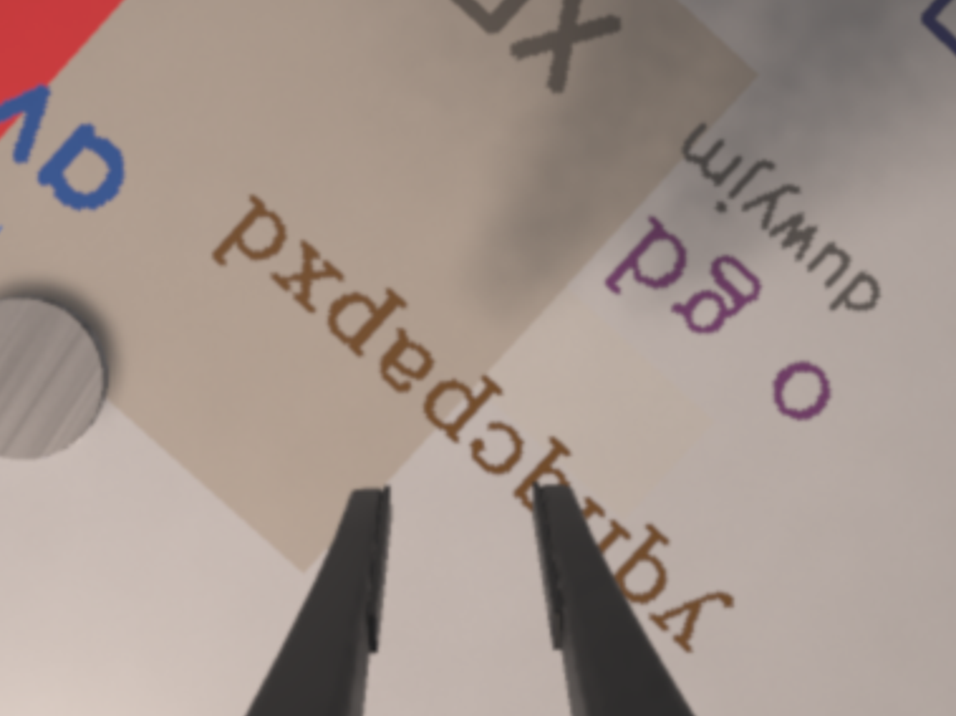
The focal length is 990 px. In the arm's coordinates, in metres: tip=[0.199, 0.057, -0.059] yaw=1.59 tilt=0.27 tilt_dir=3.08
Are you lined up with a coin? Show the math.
Coin: at (23, 379)
Going straight down, the gripper lands at: (456, 452)
Offset right in the image ≈ -0.056 m
Offset up in the image ≈ 0.011 m
Image right, in the arm's axes = (cos(yaw), sin(yaw)) = (cos(1.59), sin(1.59)) = (-0.019, 1.000)
Image up, in the arm's axes = (-sin(yaw), cos(yaw)) = (-1.000, -0.019)
Move = offset right × image right + offset up × image up = -0.056 × (-0.019, 1.000) + 0.011 × (-1.000, -0.019) = (-0.010, -0.056) m
New position = tip + move = (0.199, 0.057) + (-0.010, -0.056) = (0.189, 0.001) m
Length of the move = √((-0.010)² + (-0.056)²) = 0.057 m
Lined up (within 0.02 m)? 0.057 ≥ 0.02, so no
